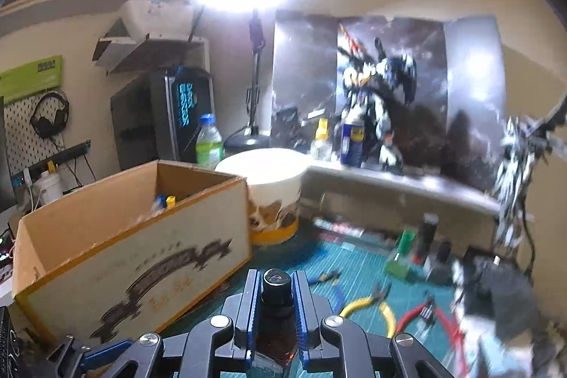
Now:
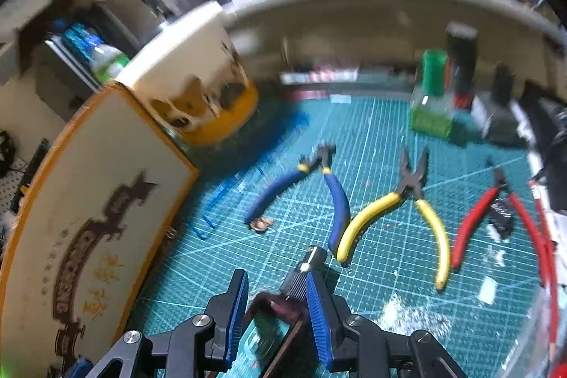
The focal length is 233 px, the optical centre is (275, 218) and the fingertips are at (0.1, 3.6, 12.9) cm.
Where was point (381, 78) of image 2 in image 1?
[375, 239]
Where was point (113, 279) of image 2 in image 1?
[180, 292]
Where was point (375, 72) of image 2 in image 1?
[373, 234]
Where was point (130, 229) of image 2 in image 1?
[206, 270]
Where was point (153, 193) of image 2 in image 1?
[227, 256]
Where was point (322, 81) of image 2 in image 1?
[339, 232]
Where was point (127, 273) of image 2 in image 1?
[190, 294]
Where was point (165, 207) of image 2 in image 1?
[228, 268]
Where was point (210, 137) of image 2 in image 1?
[263, 240]
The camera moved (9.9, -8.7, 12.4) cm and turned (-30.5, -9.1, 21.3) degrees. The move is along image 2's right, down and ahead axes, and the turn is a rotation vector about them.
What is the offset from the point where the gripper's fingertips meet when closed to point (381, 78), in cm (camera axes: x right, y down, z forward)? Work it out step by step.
Match in image 1: (375, 239)
Lens distortion: too large to triangulate
Depth by eye ≈ 21.2 cm
Right of the camera ≈ 12.3 cm
Down from the camera ≈ -16.2 cm
From the fingertips = (right, down, depth) − fingertips = (12.3, -16.2, 21.2) − (0.1, 3.6, 12.9) = (12.2, -19.8, 8.3) cm
Between the fingers? no
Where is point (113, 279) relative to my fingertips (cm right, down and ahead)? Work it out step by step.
Match in image 1: (180, 292)
Lens distortion: too large to triangulate
Depth by eye ≈ 18.7 cm
Right of the camera ≈ -16.3 cm
Down from the camera ≈ 6.1 cm
From the fingertips = (right, down, depth) − fingertips = (-16.3, 6.1, 18.7) − (0.1, 3.6, 12.9) = (-16.4, 2.5, 5.8) cm
Between the fingers? no
